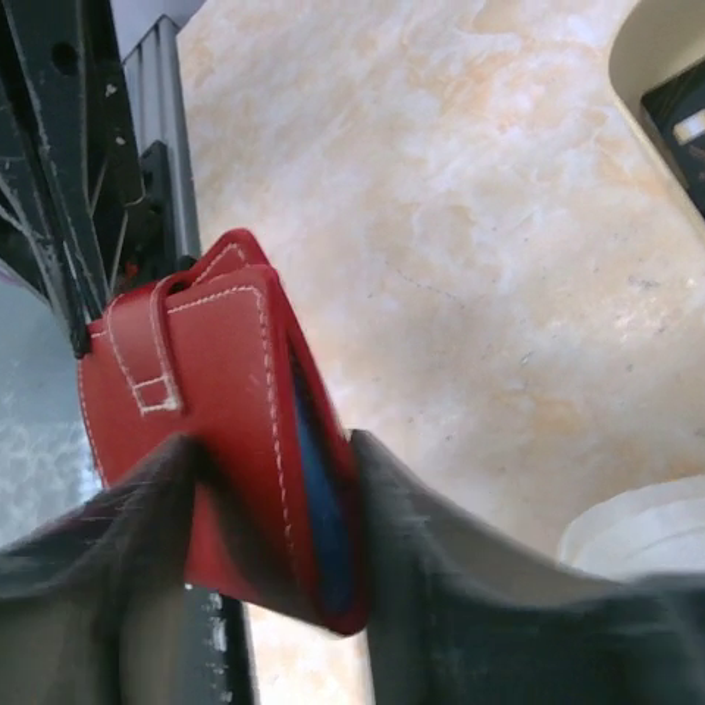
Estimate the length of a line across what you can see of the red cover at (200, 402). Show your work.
Actual size ≈ 7.6 cm
Endpoints: (151, 283), (288, 613)
Apparent size = √((288 - 151)² + (613 - 283)²) = 357 px
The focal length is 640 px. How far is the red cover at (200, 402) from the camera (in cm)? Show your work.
Distance = focal length · actual size / apparent size = 640 · 7.6 / 357 = 13.6 cm
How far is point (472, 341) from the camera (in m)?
0.282
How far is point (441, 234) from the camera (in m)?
0.315
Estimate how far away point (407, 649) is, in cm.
7.7
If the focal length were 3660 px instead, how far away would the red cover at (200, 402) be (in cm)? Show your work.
Distance = focal length · actual size / apparent size = 3660 · 7.6 / 357 = 77.9 cm
